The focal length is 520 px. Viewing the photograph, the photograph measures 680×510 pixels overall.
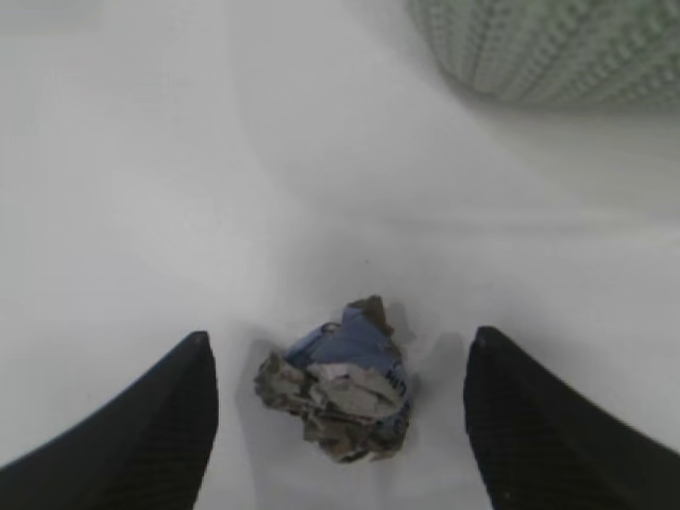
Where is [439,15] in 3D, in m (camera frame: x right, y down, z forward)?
(0.016, -0.037, 0.089)

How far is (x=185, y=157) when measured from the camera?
0.475 feet

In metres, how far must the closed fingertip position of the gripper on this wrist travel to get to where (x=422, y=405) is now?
0.028

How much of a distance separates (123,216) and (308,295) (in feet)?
0.185

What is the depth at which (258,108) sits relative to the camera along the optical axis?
0.144m

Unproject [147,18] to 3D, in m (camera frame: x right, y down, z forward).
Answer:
(-0.056, -0.062, 0.151)

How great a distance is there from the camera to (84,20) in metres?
0.154

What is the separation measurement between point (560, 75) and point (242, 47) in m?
0.088

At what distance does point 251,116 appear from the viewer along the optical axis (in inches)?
5.66

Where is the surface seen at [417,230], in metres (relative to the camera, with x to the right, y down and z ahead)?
(0.019, -0.001, 0.134)

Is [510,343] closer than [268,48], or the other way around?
[510,343]

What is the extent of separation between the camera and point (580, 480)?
2.67 inches

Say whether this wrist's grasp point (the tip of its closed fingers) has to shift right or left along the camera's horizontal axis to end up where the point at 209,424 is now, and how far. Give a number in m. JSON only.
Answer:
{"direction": "left", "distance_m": 0.027}

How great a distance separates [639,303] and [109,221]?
0.453ft

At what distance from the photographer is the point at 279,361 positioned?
117mm

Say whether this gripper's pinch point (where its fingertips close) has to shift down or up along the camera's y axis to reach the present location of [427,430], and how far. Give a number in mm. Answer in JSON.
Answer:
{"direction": "down", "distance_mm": 22}

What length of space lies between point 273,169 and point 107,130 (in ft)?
0.163

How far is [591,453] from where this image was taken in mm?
71

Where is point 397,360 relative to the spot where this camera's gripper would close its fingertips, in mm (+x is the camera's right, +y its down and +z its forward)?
(14, 4, 3)

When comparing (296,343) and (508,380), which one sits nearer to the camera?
(508,380)

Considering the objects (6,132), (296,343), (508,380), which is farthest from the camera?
(6,132)

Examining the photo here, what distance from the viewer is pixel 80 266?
145 mm

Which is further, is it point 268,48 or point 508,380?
point 268,48

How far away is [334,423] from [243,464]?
33mm

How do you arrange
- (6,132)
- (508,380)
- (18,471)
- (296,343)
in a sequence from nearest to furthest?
1. (18,471)
2. (508,380)
3. (296,343)
4. (6,132)

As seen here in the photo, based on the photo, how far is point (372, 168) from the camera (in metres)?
0.138
